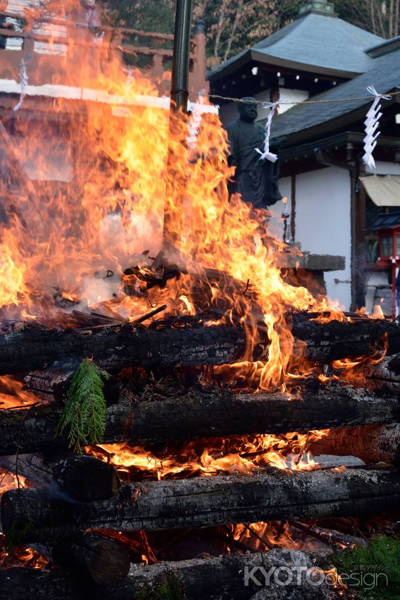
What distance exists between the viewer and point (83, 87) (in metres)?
13.6

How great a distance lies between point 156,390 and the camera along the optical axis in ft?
13.3

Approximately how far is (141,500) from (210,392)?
94 centimetres

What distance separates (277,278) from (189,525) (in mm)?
2775

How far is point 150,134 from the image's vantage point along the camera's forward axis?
8.41 m

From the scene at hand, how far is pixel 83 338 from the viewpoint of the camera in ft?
12.9

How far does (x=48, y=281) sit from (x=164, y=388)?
2647mm

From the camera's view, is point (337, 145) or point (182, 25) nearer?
point (182, 25)

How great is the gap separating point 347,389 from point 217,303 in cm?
125

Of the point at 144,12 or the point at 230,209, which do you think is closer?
the point at 230,209

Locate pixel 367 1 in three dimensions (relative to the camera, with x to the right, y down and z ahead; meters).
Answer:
(8.26, -14.72, 28.53)

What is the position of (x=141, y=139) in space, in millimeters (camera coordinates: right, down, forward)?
(-862, -2352, 8477)

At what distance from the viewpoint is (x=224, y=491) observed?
3.66 metres

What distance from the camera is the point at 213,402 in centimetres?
399

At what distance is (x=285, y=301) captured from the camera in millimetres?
5152

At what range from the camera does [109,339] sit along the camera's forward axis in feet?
12.9

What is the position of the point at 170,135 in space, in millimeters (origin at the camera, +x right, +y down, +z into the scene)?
(-330, -1812, 6363)

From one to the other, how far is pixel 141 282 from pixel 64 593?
2995mm

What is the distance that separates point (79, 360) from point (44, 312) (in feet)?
3.52

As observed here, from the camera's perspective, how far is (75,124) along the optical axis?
45.1 ft

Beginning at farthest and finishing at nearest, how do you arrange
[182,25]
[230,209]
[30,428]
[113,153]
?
[113,153] > [230,209] > [182,25] > [30,428]

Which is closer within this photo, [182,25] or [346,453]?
[346,453]

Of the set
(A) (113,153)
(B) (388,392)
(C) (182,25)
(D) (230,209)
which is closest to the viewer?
(B) (388,392)
